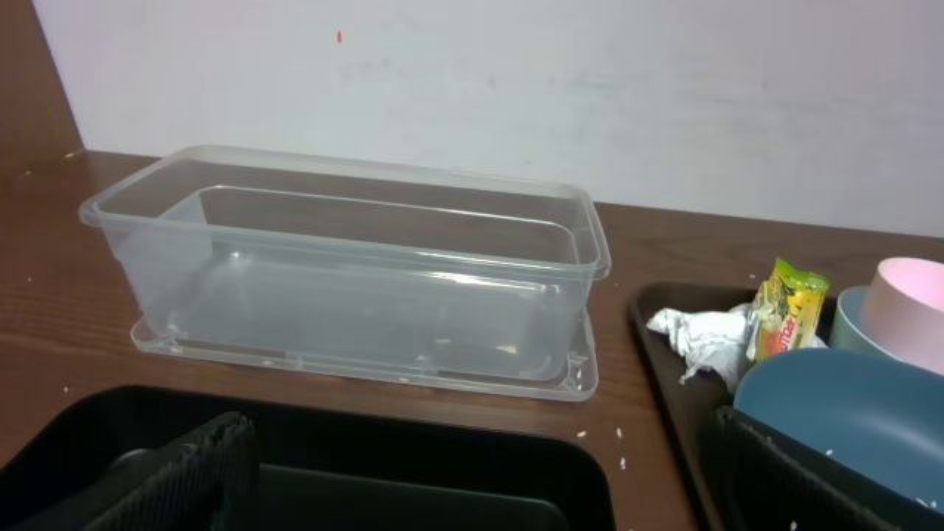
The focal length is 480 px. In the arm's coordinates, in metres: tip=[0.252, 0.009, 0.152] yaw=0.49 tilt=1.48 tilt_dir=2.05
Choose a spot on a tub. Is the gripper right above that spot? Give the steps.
Tub: pixel (369, 309)
Going straight down, the gripper lands: below the picture
Gap right in the picture ≈ -0.056 m
Gap up in the picture ≈ 0.185 m
Picture right, in the arm's axes = (cos(yaw), sin(yaw)) = (cos(0.49), sin(0.49)) = (0.882, 0.471)
Picture up, in the arm's axes = (-sin(yaw), cos(yaw)) = (-0.471, 0.882)
Move = gap right × picture right + gap up × picture up = -0.056 × (0.882, 0.471) + 0.185 × (-0.471, 0.882) = (-0.137, 0.137) m
Target = tip + move = (0.252, 0.009) + (-0.137, 0.137) = (0.115, 0.146) m
Length of the move = √((-0.137)² + 0.137²) = 0.194 m
Lined up (within 0.02 m)? 0.194 ≥ 0.02, so no
